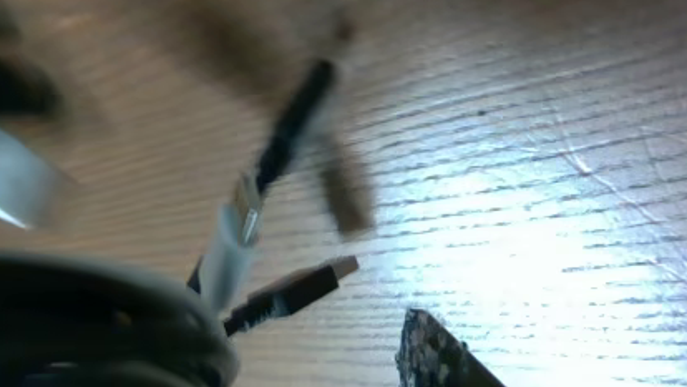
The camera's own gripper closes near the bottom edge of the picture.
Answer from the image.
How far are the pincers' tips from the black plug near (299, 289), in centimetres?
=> 9.0 centimetres
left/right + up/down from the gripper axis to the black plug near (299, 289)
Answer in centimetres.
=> 0.4 centimetres right, 4.0 centimetres down
